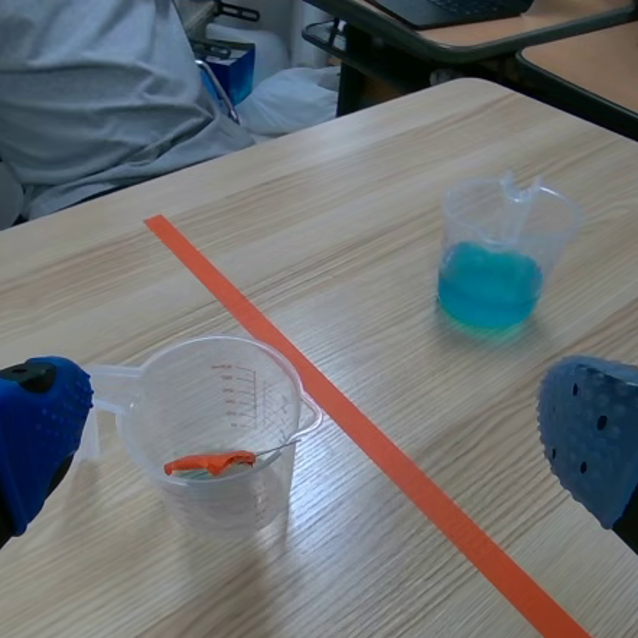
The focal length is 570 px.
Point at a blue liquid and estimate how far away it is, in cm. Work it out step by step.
Location: (488, 289)
Opposite edges: (439, 277), (538, 298)
Apparent size = sqrt((538 - 439)^2 + (298 - 277)^2) = 101 px
True size: about 7.4 cm
Distance = focal length * true size / apparent size = 570 * 7.4 / 101 = 41.8 cm
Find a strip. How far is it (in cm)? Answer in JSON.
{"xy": [533, 602], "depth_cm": 30.1}
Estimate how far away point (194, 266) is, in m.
0.489
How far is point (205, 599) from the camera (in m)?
0.302
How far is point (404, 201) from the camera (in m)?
0.560
